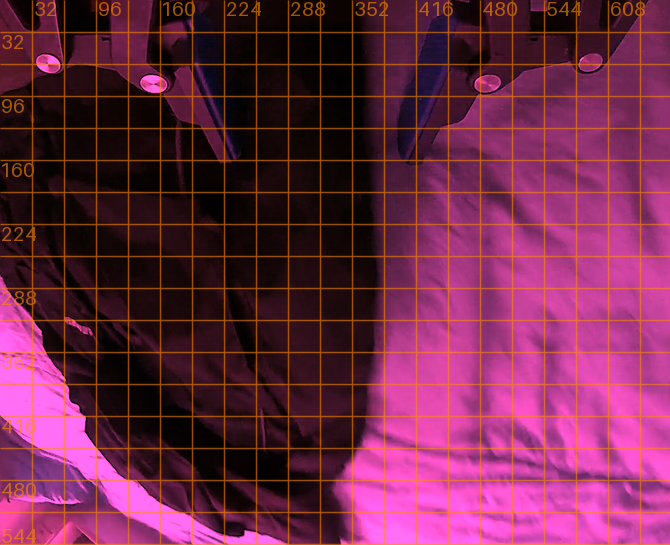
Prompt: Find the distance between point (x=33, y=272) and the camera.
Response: 345 mm

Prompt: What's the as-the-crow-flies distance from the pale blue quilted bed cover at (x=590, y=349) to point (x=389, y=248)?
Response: 109 mm

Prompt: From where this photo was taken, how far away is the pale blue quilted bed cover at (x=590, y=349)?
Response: 142 mm

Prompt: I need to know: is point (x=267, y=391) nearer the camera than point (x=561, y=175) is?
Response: nope

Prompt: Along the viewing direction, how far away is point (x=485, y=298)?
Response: 150 mm

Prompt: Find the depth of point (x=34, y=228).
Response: 242 mm

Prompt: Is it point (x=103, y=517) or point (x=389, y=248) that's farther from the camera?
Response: point (x=103, y=517)

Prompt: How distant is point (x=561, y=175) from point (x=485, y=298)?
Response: 61 mm

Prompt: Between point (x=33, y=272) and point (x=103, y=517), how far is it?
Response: 1072 mm

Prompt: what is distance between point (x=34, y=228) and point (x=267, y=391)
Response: 244 mm

